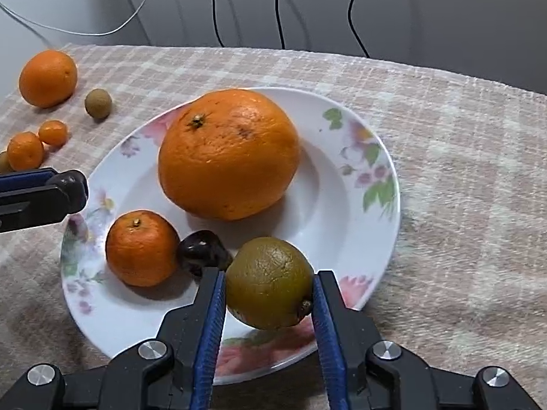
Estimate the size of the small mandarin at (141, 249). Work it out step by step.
Actual size ≈ 3.9 cm
Endpoints: (141, 288), (143, 209)
Size in the image = √((143 − 141)² + (288 − 209)²) = 79 px
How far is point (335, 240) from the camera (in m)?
0.170
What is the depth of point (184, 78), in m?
0.329
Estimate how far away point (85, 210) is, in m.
0.200
